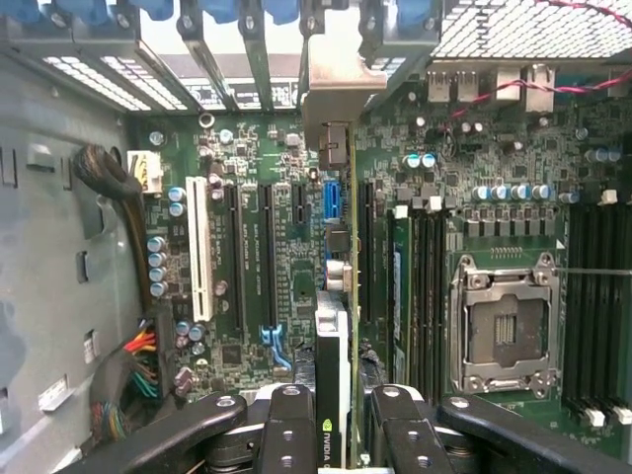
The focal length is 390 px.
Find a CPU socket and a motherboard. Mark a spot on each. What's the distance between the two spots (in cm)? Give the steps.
CPU socket: pixel (504, 310), depth: about 25.8 cm
Motherboard: pixel (495, 214), depth: about 25.2 cm
Offset in the image plane: about 6.4 cm
Depth offset = 25.8 - 25.2 = 0.6 cm
Distance = sqrt(offset in the image plane^2 + depth offset^2) = sqrt(6.4^2 + 0.6^2) = 6.4 cm
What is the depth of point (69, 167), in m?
0.172
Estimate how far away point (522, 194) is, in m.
0.244
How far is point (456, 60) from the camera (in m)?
0.208
